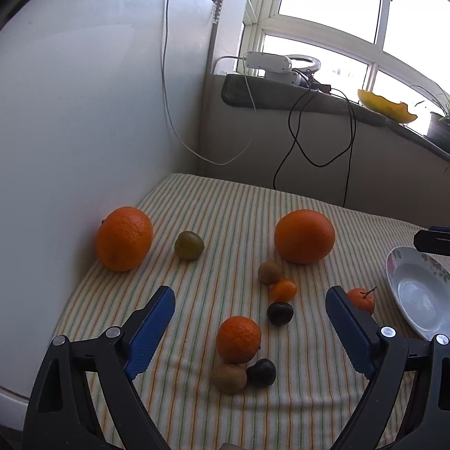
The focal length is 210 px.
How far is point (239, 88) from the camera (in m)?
0.42
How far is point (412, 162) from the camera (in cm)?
45.8
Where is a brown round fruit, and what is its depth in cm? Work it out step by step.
Position in the image: (270, 272)
Opposite edges: (258, 273), (282, 273)
Span in pixels = 282 − 258 = 24 px
Physical span ≈ 2.5 cm
Distance from the camera = focal length × physical span / span in pixels = 210 × 2.5 / 24 = 21.9 cm
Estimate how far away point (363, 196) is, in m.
0.55
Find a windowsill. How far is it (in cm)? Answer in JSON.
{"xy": [270, 94], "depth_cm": 42.0}
